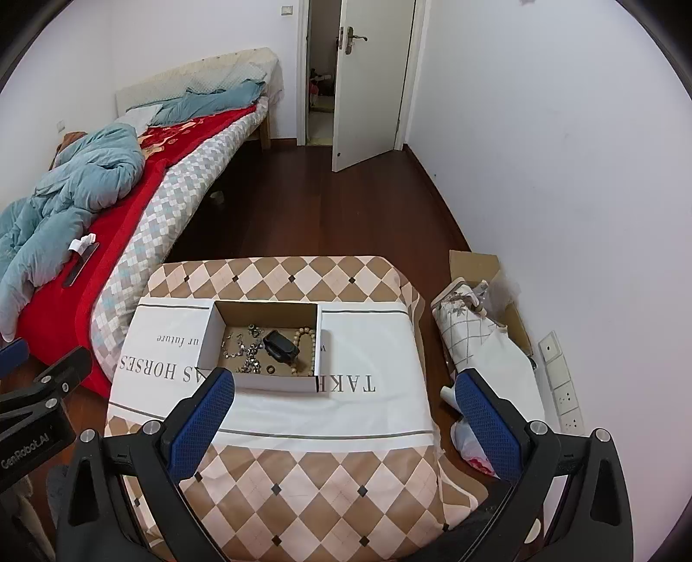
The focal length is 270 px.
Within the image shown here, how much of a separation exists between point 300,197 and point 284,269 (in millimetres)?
1121

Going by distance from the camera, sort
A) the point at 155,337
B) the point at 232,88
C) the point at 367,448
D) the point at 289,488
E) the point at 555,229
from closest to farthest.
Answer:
the point at 289,488 < the point at 367,448 < the point at 155,337 < the point at 555,229 < the point at 232,88

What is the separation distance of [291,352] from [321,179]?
156.4 centimetres

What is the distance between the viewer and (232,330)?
0.45 meters

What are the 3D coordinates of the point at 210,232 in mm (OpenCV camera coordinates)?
(-721, -331, 1290)

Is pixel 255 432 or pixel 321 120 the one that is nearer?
pixel 255 432

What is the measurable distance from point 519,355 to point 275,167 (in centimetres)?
189.3

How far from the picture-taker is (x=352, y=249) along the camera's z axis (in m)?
1.27

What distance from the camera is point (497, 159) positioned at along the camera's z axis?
897 mm

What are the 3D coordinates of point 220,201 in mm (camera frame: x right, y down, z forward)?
(-764, -573, 1453)

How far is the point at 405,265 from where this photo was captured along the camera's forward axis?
1.23 meters

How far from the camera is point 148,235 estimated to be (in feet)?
1.93

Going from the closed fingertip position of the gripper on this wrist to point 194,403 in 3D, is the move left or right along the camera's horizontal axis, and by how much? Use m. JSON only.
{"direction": "left", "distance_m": 0.055}

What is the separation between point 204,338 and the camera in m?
0.36

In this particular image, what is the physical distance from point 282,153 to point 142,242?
5.665 feet

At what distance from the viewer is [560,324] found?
2.030 ft

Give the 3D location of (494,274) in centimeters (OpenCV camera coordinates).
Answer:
(57.7, -7.4, 90.6)

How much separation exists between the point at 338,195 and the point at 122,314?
1.37 m

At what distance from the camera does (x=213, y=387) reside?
90 mm

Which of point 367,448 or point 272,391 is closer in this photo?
point 367,448

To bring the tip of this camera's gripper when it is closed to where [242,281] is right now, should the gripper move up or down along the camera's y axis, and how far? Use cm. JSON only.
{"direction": "up", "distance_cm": 6.3}

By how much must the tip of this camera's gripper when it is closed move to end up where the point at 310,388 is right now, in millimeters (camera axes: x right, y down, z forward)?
(-51, 105, 252)

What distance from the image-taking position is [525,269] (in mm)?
796

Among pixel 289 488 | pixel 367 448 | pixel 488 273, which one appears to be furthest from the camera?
pixel 488 273

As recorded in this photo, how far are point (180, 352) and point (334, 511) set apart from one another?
37.0cm

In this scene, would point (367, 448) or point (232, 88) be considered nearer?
point (367, 448)

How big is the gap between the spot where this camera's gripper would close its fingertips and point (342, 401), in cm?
29.1
